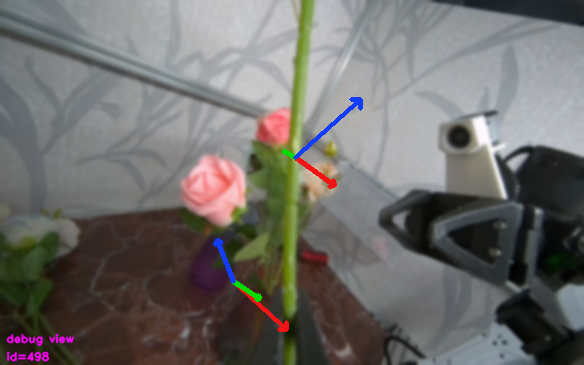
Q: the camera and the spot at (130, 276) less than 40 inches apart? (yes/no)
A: Yes.
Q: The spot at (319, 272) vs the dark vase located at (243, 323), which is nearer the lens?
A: The dark vase located at (243, 323).
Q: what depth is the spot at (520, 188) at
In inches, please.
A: Roughly 8.6 inches.
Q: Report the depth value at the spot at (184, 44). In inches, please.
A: Roughly 19.9 inches.
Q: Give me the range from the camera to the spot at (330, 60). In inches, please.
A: Roughly 33.4 inches.
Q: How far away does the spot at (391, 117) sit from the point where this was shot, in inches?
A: Roughly 30.5 inches.
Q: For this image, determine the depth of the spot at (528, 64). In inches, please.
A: Roughly 22.0 inches.
